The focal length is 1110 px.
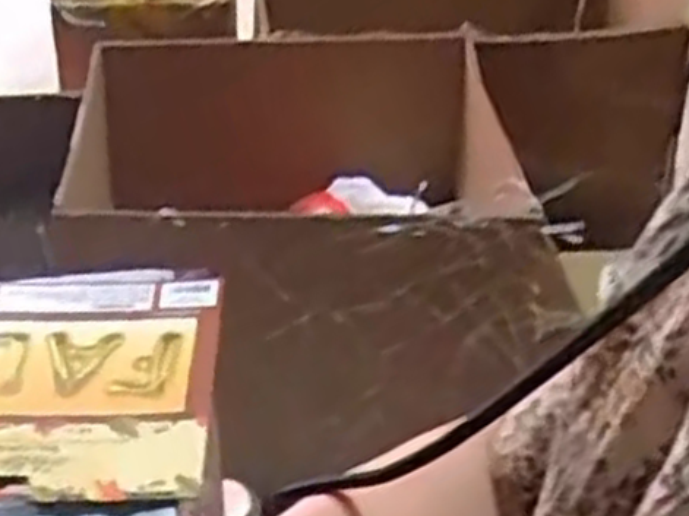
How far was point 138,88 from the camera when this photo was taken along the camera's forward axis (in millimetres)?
1263

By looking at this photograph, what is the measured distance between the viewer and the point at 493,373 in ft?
3.621

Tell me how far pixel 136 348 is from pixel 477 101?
0.709 metres

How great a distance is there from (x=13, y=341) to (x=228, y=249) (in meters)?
0.414

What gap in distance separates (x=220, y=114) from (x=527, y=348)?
488mm

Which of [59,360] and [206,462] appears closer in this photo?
[206,462]

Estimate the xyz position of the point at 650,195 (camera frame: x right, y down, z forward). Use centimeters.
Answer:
(39.9, -8.2, 153.0)

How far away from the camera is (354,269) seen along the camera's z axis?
3.354 feet

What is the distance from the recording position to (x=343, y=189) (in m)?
1.332

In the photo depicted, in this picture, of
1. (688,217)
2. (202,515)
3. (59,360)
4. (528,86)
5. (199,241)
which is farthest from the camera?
(528,86)

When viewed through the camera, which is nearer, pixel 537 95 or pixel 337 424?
pixel 337 424

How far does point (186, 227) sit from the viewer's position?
1004mm

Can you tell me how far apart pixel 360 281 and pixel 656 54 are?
62.8cm

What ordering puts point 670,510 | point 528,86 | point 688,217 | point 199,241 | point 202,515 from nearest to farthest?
point 670,510 < point 688,217 < point 202,515 < point 199,241 < point 528,86

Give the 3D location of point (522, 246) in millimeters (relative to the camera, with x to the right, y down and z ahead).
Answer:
(161, -10, 1042)

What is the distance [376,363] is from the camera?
3.613 ft

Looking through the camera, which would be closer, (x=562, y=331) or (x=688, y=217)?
(x=688, y=217)

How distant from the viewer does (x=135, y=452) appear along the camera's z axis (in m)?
0.520

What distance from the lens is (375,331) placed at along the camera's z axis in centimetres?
107.3

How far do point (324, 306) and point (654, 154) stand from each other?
665mm

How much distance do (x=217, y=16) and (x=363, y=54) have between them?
8.01 inches

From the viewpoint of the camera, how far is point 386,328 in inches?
42.20

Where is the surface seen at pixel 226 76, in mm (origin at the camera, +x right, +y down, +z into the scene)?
(-144, -220, 1343)
